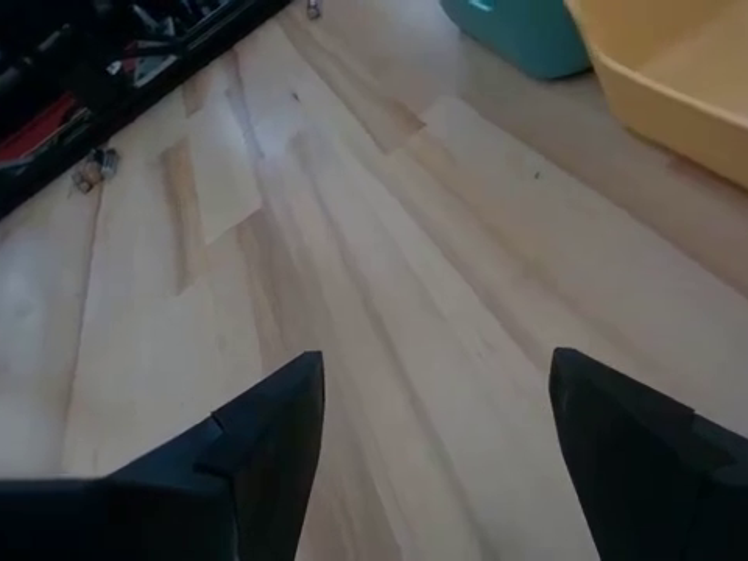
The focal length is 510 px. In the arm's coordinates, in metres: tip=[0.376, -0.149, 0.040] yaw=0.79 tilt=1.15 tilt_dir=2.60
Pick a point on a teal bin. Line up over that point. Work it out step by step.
Teal bin: at (525, 28)
Spot straight below the gripper: (503, 454)
Error right in the image ~ 0.046 m
Error up in the image ~ 0.158 m
Image right, in the arm's axes = (cos(yaw), sin(yaw)) = (cos(0.79), sin(0.79)) = (0.704, 0.710)
Image up, in the arm's axes = (-sin(yaw), cos(yaw)) = (-0.710, 0.704)
Move = error right * image right + error up * image up = 0.046 * (0.704, 0.710) + 0.158 * (-0.710, 0.704) = (-0.080, 0.144) m
New position = tip + move = (0.376, -0.149) + (-0.080, 0.144) = (0.296, -0.005) m
Length of the move = sqrt((-0.080)**2 + 0.144**2) = 0.165 m
Already lined up (within 0.02 m)? 0.165 >= 0.02, so no
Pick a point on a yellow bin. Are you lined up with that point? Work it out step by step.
Yellow bin: at (740, 77)
Spot straight below the gripper: (503, 454)
Error right in the image ~ 0.106 m
Error up in the image ~ 0.113 m
Image right, in the arm's axes = (cos(yaw), sin(yaw)) = (cos(0.79), sin(0.79)) = (0.704, 0.710)
Image up, in the arm's axes = (-sin(yaw), cos(yaw)) = (-0.710, 0.704)
Move = error right * image right + error up * image up = 0.106 * (0.704, 0.710) + 0.113 * (-0.710, 0.704) = (-0.006, 0.155) m
New position = tip + move = (0.376, -0.149) + (-0.006, 0.155) = (0.370, 0.006) m
Length of the move = sqrt((-0.006)**2 + 0.155**2) = 0.155 m
Lined up (within 0.02 m)? 0.155 >= 0.02, so no
